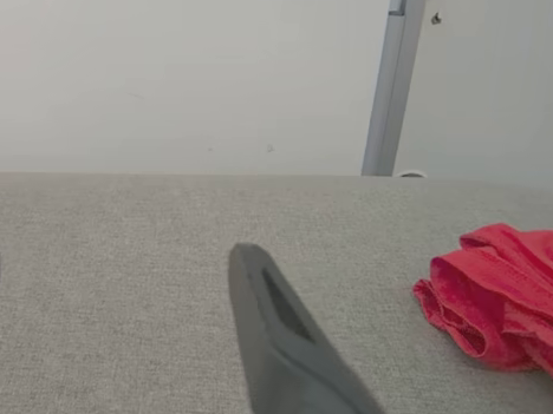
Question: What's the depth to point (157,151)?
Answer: 26 inches

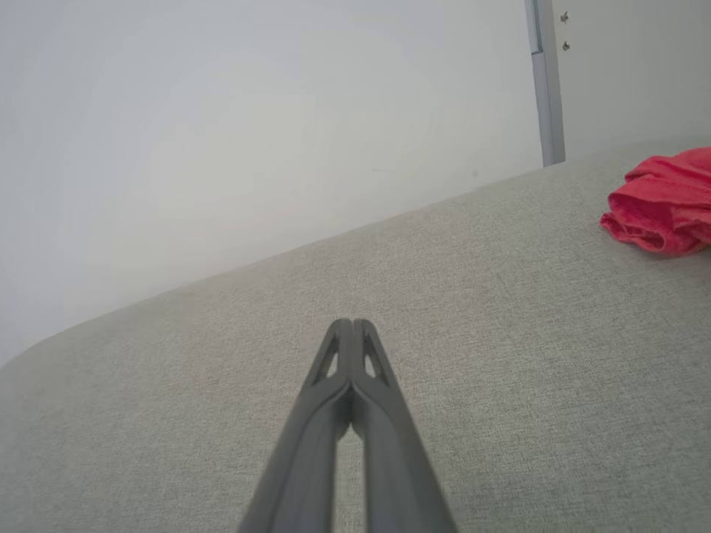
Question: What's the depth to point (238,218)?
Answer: 26 inches

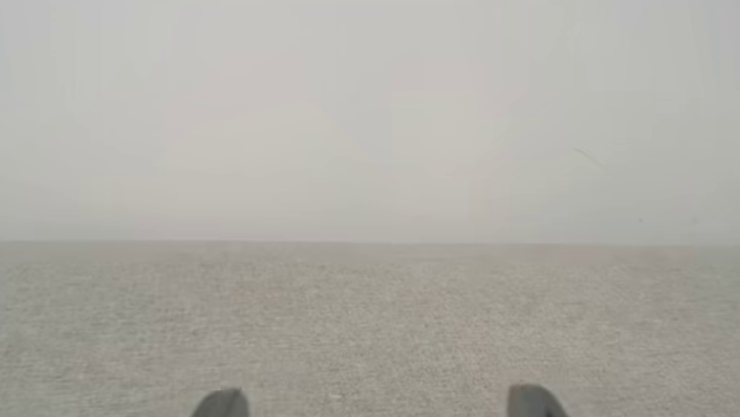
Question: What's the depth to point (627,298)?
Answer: 14 inches

